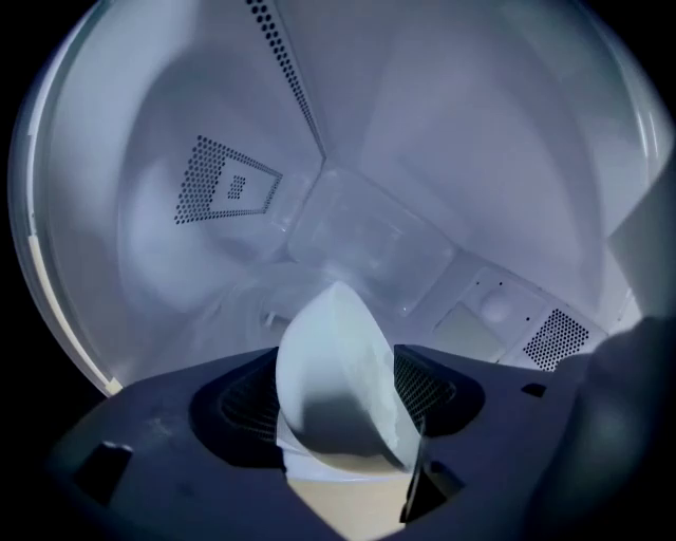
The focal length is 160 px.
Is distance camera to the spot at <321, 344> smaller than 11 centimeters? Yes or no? yes
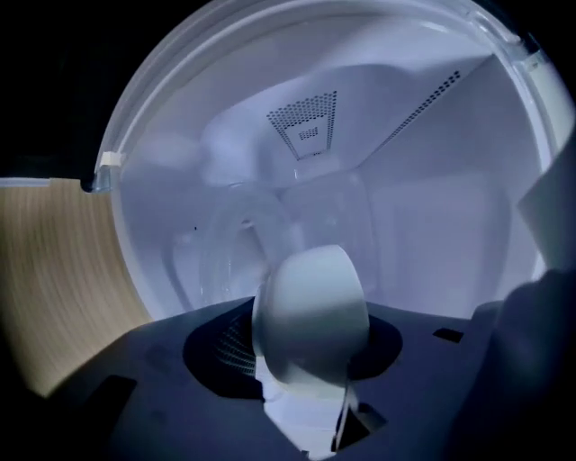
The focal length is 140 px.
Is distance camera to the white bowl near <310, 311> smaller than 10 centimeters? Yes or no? yes
